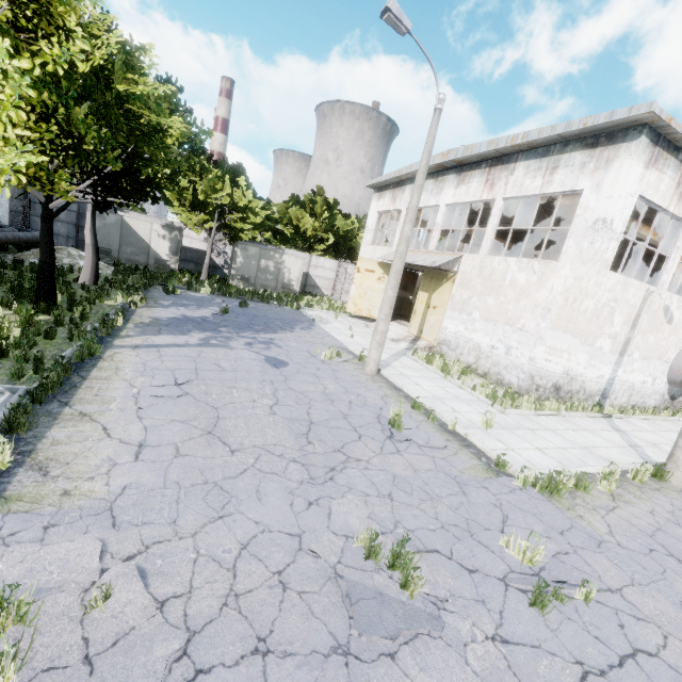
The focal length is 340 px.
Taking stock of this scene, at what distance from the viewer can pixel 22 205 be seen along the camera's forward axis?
22969 millimetres

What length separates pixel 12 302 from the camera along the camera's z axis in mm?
9906

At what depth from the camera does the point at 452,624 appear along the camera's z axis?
369 cm

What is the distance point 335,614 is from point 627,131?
15.7 m

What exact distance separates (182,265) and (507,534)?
2861cm

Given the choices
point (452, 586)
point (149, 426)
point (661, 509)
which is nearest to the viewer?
point (452, 586)

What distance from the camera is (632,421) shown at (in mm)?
13852

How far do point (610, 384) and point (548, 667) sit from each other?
1428 cm

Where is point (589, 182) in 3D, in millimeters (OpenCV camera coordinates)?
(8887, -5652, 12180)

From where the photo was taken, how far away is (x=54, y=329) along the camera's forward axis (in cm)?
885

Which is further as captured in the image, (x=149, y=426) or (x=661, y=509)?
(x=661, y=509)

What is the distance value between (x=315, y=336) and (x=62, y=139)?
35.2 ft

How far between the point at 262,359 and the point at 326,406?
3.37m

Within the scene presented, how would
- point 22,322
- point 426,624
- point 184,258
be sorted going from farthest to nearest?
1. point 184,258
2. point 22,322
3. point 426,624

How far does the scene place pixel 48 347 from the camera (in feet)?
26.6

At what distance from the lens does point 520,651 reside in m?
3.57

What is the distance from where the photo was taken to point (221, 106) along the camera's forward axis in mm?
79125

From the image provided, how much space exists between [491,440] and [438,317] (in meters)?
10.6

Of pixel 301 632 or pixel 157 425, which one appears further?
pixel 157 425

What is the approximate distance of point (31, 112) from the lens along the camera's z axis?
261 inches

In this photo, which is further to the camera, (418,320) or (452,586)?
(418,320)

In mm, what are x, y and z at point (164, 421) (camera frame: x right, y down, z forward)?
(-3212, 1465, 6211)

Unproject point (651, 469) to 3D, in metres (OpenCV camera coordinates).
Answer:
(7.96, 3.29, 8.74)
